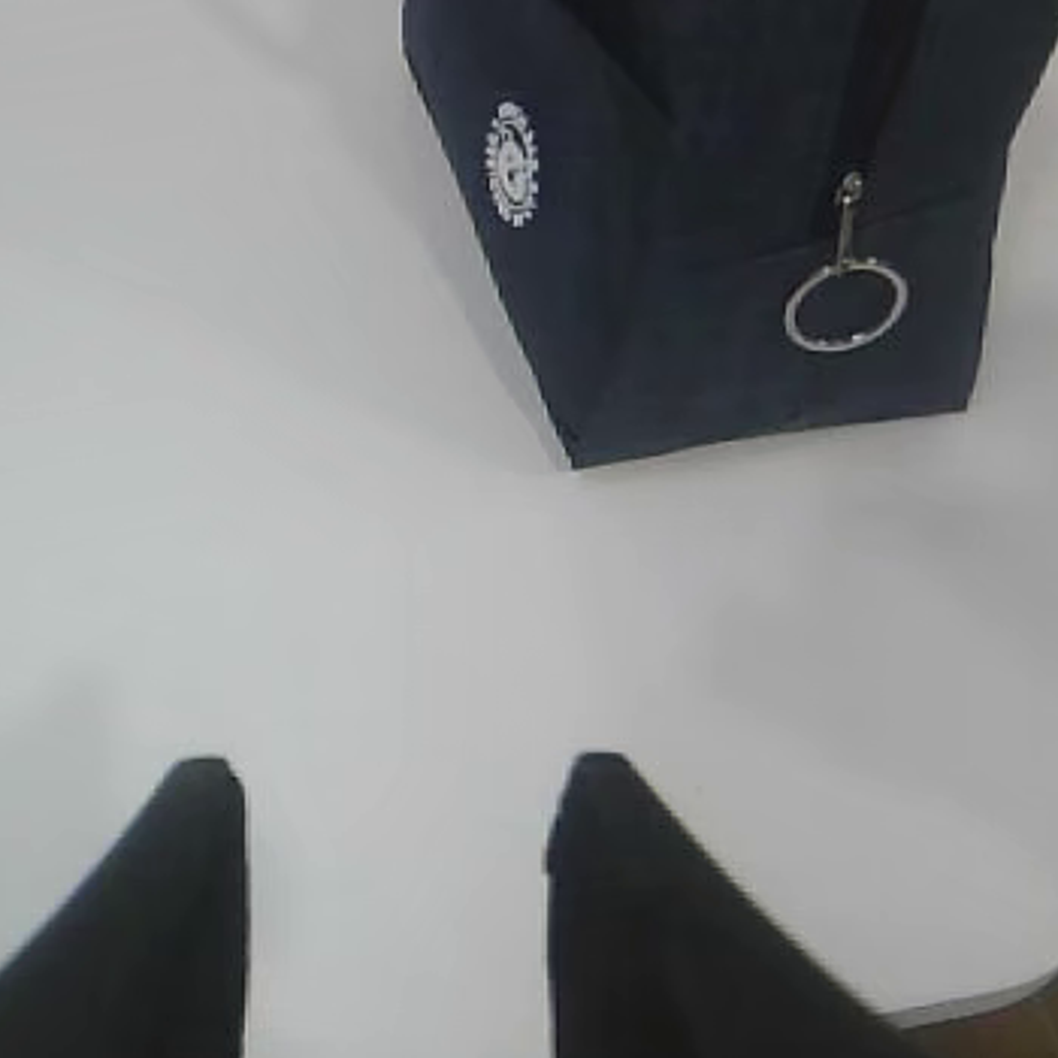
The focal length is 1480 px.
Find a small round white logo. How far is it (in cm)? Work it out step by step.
Position in the image: (512, 143)
Edge pixels: (510, 104), (510, 222)
Apparent size = 222 - 104 = 118 px
Real size ≈ 3.4 cm
Distance = focal length * real size / apparent size = 1480 * 3.4 / 118 = 42.6 cm
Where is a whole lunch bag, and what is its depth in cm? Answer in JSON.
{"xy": [726, 37], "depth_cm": 32.4}
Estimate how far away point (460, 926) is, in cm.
35.9
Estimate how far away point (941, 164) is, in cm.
36.0
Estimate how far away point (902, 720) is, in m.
0.386
